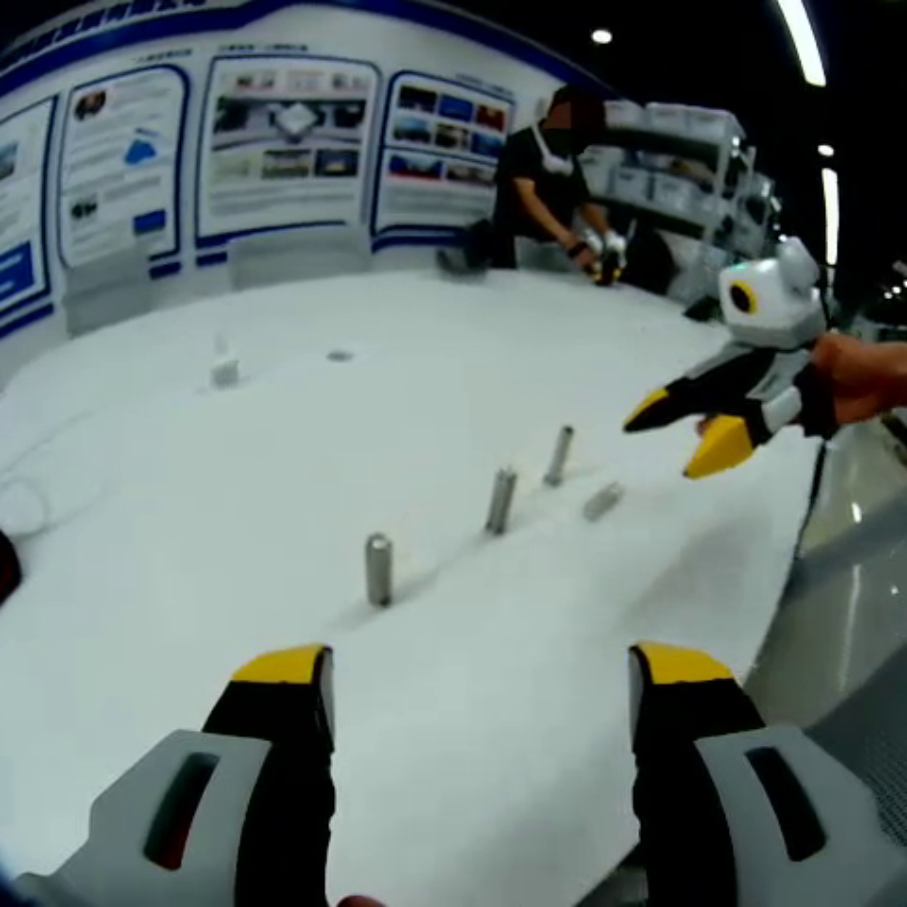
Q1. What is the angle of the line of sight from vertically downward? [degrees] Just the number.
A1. 55

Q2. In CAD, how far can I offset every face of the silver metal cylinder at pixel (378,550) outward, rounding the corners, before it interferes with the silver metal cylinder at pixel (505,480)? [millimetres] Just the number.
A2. 96

